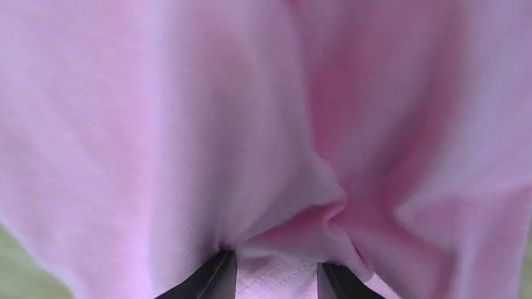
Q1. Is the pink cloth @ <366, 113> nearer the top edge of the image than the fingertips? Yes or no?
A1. Yes.

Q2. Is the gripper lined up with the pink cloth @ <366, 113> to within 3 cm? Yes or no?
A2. no

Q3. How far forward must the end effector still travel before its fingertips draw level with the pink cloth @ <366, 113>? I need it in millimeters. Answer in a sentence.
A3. The along-axis distance from the fingertips to the pink cloth @ <366, 113> works out to 12 mm.

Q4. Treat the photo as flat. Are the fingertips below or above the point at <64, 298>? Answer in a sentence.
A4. The fingertips appear above the point at <64, 298> in the photo.

